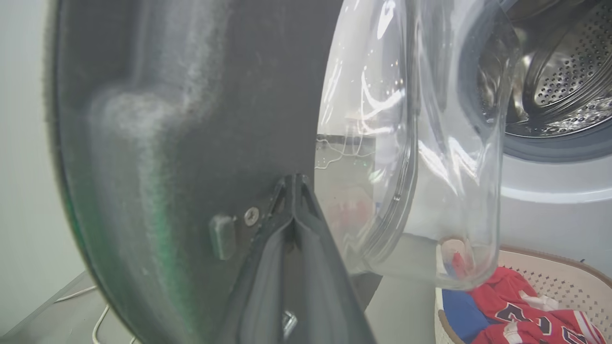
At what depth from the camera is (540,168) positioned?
1.417ft

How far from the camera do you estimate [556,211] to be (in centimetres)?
43.8

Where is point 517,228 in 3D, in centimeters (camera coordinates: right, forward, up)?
(46.6, 49.0, -13.6)

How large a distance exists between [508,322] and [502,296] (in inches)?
1.75

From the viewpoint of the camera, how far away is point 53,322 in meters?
0.598

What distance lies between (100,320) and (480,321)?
0.902 meters

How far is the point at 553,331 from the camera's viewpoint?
0.368 metres

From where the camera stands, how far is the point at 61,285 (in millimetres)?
636

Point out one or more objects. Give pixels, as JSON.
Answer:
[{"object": "screw", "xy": [251, 216]}]

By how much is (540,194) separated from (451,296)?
0.910 feet

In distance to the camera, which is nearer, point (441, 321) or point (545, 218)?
point (441, 321)

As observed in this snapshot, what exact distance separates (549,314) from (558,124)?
35.1cm

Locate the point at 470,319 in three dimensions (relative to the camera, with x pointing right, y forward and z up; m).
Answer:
(0.322, 0.434, -0.298)

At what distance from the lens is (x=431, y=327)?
49.3 centimetres

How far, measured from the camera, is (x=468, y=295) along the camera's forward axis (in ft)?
1.553

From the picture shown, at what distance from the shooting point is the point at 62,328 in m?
0.583
